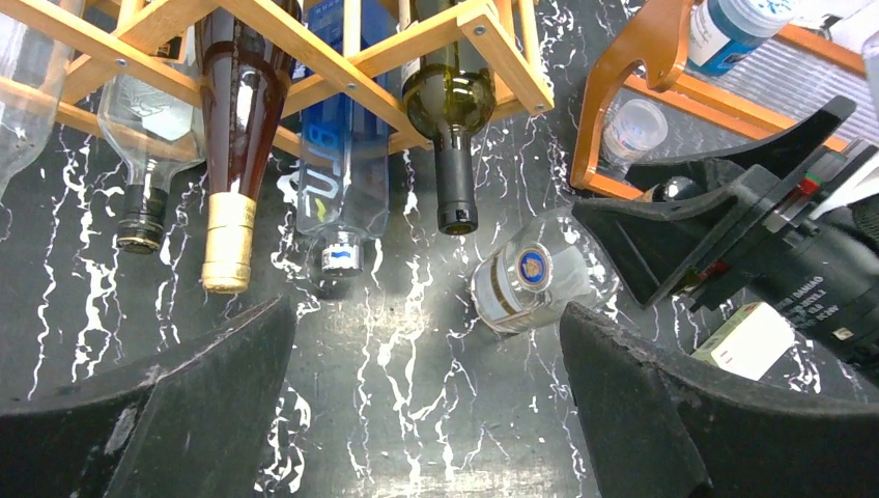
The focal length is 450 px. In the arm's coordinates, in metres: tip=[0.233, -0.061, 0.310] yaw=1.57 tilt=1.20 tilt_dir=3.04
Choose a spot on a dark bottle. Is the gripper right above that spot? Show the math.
Dark bottle: pixel (685, 186)
Spot straight below the gripper: (352, 366)
Error right in the picture ≈ 0.182 m
Error up in the picture ≈ 0.096 m
Picture right, in the arm's axes = (cos(yaw), sin(yaw)) = (cos(1.57), sin(1.57)) = (0.001, 1.000)
Picture up, in the arm's axes = (-sin(yaw), cos(yaw)) = (-1.000, 0.001)
Move = error right × picture right + error up × picture up = 0.182 × (0.001, 1.000) + 0.096 × (-1.000, 0.001) = (-0.096, 0.182) m
Target = tip + move = (0.233, -0.061) + (-0.096, 0.182) = (0.137, 0.121) m
Length of the move = √((-0.096)² + 0.182²) = 0.206 m
Lined up (within 0.02 m)? 0.206 ≥ 0.02, so no
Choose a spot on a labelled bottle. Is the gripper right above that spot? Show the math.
Labelled bottle: pixel (343, 212)
Spot straight below the gripper: (352, 366)
Error right in the picture ≈ -0.022 m
Error up in the picture ≈ 0.113 m
Picture right, in the arm's axes = (cos(yaw), sin(yaw)) = (cos(1.57), sin(1.57)) = (0.001, 1.000)
Picture up, in the arm's axes = (-sin(yaw), cos(yaw)) = (-1.000, 0.001)
Move = error right × picture right + error up × picture up = -0.022 × (0.001, 1.000) + 0.113 × (-1.000, 0.001) = (-0.113, -0.022) m
Target = tip + move = (0.233, -0.061) + (-0.113, -0.022) = (0.120, -0.083) m
Length of the move = √((-0.113)² + (-0.022)²) = 0.115 m
Lined up (within 0.02 m)? 0.115 ≥ 0.02, so no
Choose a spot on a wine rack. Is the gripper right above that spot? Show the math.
Wine rack: pixel (480, 20)
Spot straight below the gripper: (352, 366)
Error right in the picture ≈ 0.048 m
Error up in the picture ≈ 0.192 m
Picture right, in the arm's axes = (cos(yaw), sin(yaw)) = (cos(1.57), sin(1.57)) = (0.001, 1.000)
Picture up, in the arm's axes = (-sin(yaw), cos(yaw)) = (-1.000, 0.001)
Move = error right × picture right + error up × picture up = 0.048 × (0.001, 1.000) + 0.192 × (-1.000, 0.001) = (-0.192, 0.048) m
Target = tip + move = (0.233, -0.061) + (-0.192, 0.048) = (0.041, -0.013) m
Length of the move = √((-0.192)² + 0.048²) = 0.198 m
Lined up (within 0.02 m)? 0.198 ≥ 0.02, so no
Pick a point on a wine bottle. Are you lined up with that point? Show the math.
Wine bottle: pixel (447, 78)
Spot straight below the gripper: (352, 366)
Error right in the picture ≈ 0.044 m
Error up in the picture ≈ 0.194 m
Picture right, in the arm's axes = (cos(yaw), sin(yaw)) = (cos(1.57), sin(1.57)) = (0.001, 1.000)
Picture up, in the arm's axes = (-sin(yaw), cos(yaw)) = (-1.000, 0.001)
Move = error right × picture right + error up × picture up = 0.044 × (0.001, 1.000) + 0.194 × (-1.000, 0.001) = (-0.194, 0.044) m
Target = tip + move = (0.233, -0.061) + (-0.194, 0.044) = (0.039, -0.017) m
Length of the move = √((-0.194)² + 0.044²) = 0.199 m
Lined up (within 0.02 m)? 0.199 ≥ 0.02, so no
